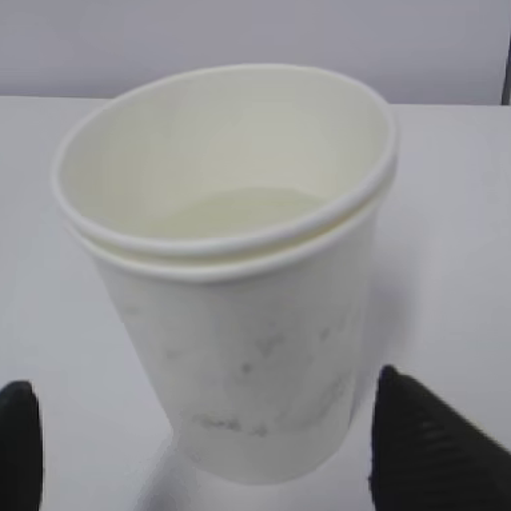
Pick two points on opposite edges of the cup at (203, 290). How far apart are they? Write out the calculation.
Real span ≈ 9.7 cm
Opposite edges: (178, 435), (242, 66)
Apparent span = √((242 - 178)² + (435 - 66)²) = 375 px
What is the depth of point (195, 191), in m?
0.18
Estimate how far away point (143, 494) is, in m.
0.18
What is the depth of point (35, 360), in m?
0.22
